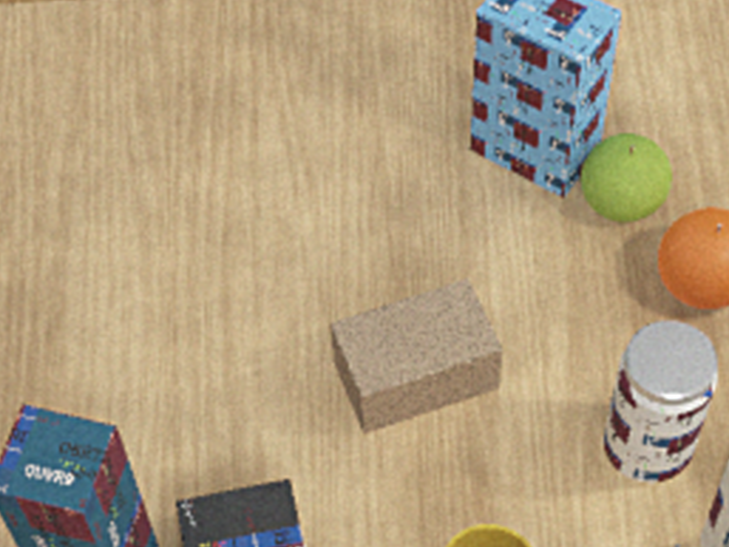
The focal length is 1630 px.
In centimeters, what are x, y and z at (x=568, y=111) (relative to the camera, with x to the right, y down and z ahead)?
(16.6, -13.1, 136.7)

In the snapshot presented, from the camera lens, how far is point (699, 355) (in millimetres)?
1210

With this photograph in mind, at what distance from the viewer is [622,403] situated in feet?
4.057

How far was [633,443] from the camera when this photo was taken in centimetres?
126.2

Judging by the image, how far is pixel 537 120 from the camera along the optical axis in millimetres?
1401

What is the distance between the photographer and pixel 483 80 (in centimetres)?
140.5

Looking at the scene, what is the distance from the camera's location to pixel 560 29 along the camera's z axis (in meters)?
1.325

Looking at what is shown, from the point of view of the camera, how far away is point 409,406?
4.366 feet

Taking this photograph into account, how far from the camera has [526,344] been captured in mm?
1385

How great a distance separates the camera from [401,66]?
155.1cm
